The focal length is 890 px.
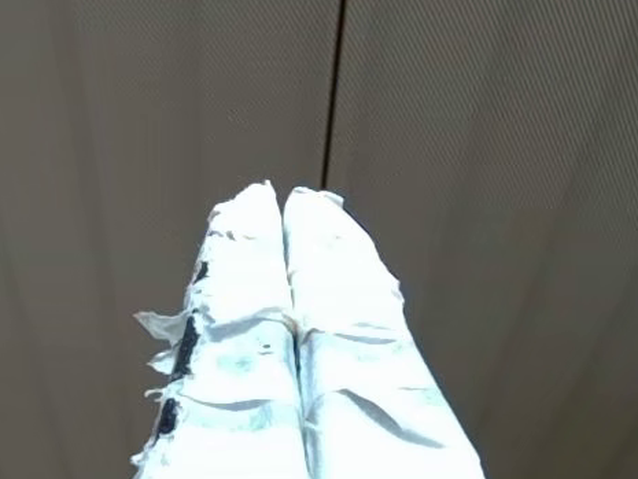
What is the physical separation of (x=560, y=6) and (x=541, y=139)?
0.201 feet

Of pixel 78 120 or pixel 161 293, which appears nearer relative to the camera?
pixel 78 120

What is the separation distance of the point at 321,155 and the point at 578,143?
10.1cm

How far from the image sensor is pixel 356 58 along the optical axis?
330mm

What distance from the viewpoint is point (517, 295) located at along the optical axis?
442 mm

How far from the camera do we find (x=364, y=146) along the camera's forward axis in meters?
0.363

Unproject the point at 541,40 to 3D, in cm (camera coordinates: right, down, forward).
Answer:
(7.7, -7.0, 33.1)

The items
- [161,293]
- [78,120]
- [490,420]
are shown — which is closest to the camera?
[78,120]

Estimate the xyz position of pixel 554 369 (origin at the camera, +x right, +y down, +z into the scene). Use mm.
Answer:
(124, 70, 491)

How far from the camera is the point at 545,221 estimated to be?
1.319ft

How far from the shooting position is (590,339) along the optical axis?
47.3 centimetres

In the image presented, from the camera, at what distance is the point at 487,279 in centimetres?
43.1

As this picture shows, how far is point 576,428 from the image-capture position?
54.1 centimetres

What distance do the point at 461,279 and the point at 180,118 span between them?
0.161m

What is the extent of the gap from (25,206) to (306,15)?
0.153 m

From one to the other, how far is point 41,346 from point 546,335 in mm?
261

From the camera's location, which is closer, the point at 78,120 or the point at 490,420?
the point at 78,120

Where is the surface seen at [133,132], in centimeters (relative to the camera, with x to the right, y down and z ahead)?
(-7.4, -4.2, 35.0)

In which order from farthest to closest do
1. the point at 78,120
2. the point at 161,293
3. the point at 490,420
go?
the point at 490,420, the point at 161,293, the point at 78,120

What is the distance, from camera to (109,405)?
1.649ft

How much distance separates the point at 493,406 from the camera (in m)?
0.519

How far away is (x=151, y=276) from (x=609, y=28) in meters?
0.221
